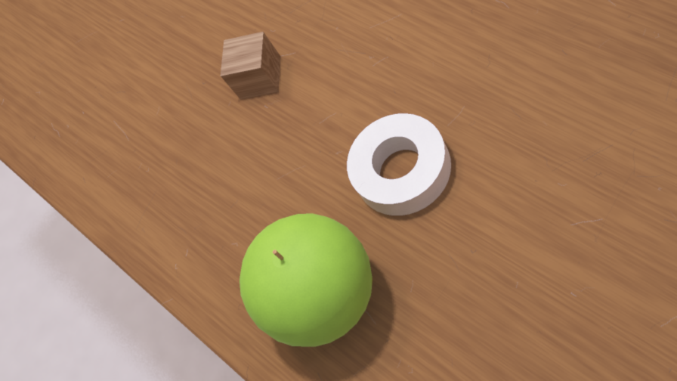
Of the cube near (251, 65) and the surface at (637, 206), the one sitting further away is the cube near (251, 65).
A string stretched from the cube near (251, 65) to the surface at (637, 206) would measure 28 cm.
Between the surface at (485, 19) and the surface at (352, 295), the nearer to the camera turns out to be the surface at (352, 295).
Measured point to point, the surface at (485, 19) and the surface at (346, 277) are 23 cm apart.
